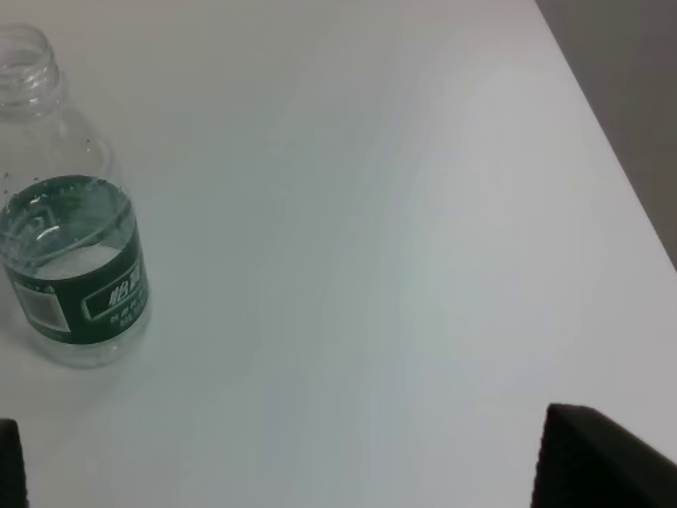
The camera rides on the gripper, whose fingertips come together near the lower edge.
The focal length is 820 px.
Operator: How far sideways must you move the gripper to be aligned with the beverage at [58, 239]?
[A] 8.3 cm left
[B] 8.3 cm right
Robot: A
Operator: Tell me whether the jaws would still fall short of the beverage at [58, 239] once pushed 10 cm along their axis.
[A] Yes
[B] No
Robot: A
